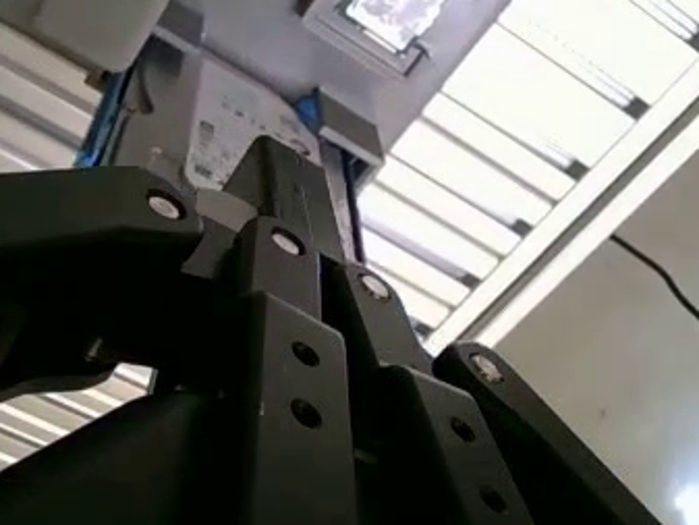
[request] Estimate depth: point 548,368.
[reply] About 163.2 centimetres
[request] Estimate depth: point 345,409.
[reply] About 8.7 centimetres
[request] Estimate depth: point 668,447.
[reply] About 181.5 centimetres
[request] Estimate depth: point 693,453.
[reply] About 184.0 centimetres
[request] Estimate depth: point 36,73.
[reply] About 35.6 centimetres
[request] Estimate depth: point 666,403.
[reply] About 173.5 centimetres
